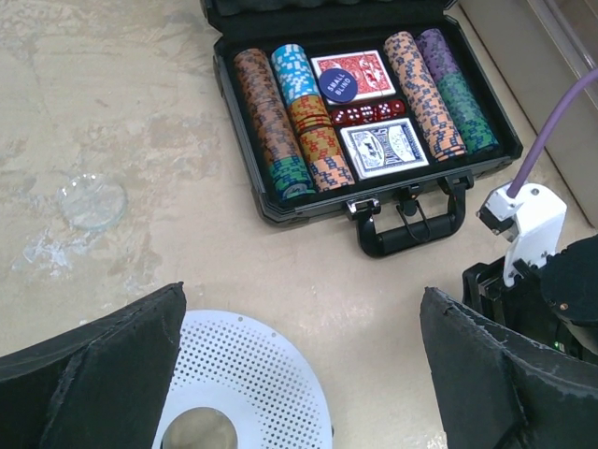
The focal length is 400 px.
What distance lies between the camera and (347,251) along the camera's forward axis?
0.43 metres

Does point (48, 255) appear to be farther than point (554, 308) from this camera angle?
Yes

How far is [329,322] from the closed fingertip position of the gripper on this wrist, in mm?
268

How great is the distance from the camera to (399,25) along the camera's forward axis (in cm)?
50.0

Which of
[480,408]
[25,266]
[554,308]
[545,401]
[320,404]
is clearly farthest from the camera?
[25,266]

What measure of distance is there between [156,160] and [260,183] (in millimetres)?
124

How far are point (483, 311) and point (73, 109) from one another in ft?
1.47

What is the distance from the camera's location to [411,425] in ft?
1.26

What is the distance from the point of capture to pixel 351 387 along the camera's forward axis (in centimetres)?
38.7

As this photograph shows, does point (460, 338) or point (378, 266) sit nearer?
point (460, 338)

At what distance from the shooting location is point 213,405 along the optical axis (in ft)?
0.99

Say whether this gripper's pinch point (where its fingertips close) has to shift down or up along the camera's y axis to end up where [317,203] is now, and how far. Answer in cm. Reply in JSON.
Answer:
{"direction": "up", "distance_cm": 4.6}

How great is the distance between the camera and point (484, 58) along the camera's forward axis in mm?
564

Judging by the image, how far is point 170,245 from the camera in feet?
1.32

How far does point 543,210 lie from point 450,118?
0.21m

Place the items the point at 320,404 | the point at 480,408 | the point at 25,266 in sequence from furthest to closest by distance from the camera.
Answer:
1. the point at 25,266
2. the point at 320,404
3. the point at 480,408

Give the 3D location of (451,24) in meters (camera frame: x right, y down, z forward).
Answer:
(0.200, -0.260, 0.510)

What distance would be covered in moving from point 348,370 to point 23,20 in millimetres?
513

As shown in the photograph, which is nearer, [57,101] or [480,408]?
[480,408]

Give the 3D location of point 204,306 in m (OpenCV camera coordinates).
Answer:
(-0.090, 0.078, 0.389)

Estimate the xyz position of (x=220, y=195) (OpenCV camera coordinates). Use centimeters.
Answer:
(-8.2, -3.0, 42.9)

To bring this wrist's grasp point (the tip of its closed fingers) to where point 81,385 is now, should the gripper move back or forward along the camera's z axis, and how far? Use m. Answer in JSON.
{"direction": "back", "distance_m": 0.064}

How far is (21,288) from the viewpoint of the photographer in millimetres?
368

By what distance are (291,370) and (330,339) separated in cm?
8.7

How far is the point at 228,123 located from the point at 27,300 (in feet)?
0.85

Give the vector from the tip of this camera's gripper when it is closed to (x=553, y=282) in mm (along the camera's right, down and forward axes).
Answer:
(150, 9, 80)

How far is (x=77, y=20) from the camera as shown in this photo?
1.546 ft
